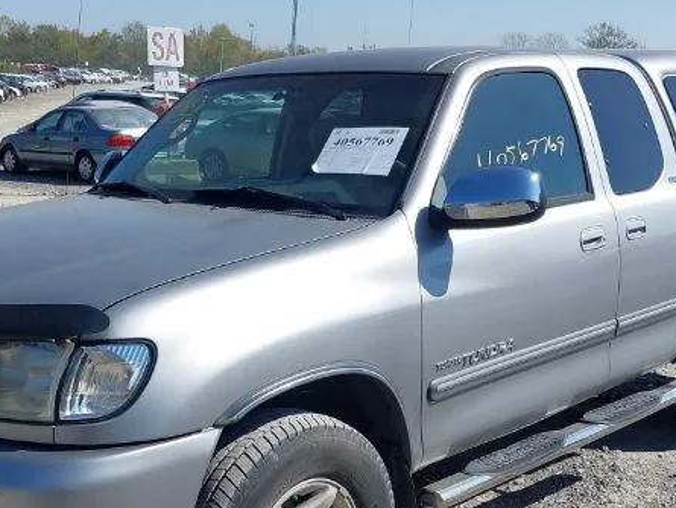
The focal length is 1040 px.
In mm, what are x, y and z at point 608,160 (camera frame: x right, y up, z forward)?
(1141, 390, 4548)

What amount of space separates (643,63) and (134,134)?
14.8 metres

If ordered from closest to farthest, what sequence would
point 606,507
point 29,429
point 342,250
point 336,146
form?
point 29,429 → point 342,250 → point 336,146 → point 606,507

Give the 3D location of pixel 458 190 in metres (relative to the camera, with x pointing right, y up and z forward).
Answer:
(0.40, 0.21, 3.52)

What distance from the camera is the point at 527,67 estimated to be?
432cm

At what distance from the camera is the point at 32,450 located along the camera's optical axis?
2.62 metres

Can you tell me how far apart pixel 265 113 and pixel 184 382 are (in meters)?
1.91

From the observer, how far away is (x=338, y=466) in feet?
10.1

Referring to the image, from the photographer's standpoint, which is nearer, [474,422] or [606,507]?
[474,422]

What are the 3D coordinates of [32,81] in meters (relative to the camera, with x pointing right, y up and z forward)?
(-21.99, 12.40, 74.90)

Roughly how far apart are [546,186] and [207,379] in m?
1.94

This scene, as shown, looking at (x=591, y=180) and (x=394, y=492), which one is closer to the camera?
(x=394, y=492)

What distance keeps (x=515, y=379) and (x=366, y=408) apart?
772 millimetres

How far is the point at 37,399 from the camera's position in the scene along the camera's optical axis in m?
2.66

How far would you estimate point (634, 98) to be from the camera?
4.93m

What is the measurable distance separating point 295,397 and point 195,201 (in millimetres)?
1052

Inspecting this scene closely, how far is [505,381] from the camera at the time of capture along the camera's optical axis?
388 cm

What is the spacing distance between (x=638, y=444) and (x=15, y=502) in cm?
396

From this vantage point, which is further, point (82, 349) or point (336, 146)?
point (336, 146)

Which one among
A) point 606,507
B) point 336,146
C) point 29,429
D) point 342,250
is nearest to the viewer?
point 29,429

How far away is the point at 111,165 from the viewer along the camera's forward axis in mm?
4840

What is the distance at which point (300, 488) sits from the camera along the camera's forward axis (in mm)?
3027

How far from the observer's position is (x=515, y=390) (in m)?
3.95
